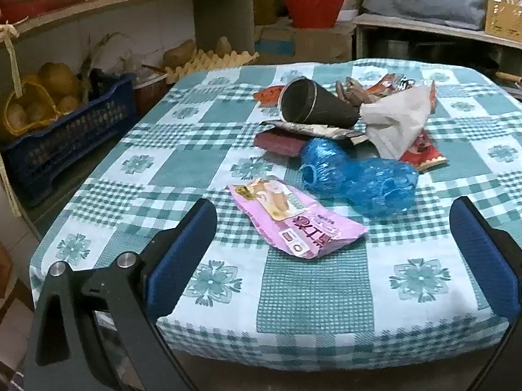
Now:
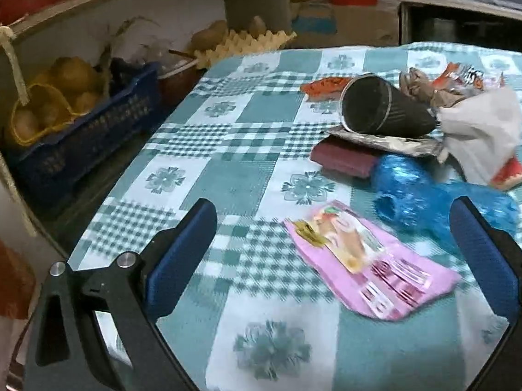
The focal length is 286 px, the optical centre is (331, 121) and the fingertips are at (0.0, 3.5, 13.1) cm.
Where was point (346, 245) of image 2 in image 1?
[273, 201]
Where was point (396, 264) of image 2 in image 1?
[314, 219]
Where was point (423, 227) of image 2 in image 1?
[341, 194]
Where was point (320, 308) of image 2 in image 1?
[252, 252]
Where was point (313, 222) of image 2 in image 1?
[250, 186]
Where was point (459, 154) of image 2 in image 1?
[375, 139]
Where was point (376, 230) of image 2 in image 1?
[300, 194]
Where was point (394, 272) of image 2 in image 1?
[312, 225]
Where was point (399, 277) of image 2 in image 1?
[316, 229]
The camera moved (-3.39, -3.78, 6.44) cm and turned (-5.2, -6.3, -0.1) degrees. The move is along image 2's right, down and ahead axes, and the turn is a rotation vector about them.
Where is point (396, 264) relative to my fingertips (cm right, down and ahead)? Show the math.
Match in image 1: (314, 219)
Lens distortion: too large to triangulate
Estimated depth ≈ 17.8 cm
Right of the camera ≈ 4.5 cm
Down from the camera ≈ 10.0 cm
From the fingertips = (right, down, depth) - fingertips = (4.5, 10.0, 17.8) - (0.0, 3.5, 13.1) = (4.5, 6.5, 4.7) cm
Would closing now pinch that exact spot? no
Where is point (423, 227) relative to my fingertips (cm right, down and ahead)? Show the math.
Match in image 1: (341, 194)
Lens distortion: too large to triangulate
Estimated depth ≈ 19.8 cm
Right of the camera ≈ 7.0 cm
Down from the camera ≈ 8.0 cm
From the fingertips = (right, down, depth) - fingertips = (7.0, 8.0, 19.8) - (0.0, 3.5, 13.1) = (7.0, 4.5, 6.7) cm
Would closing now pinch that exact spot? no
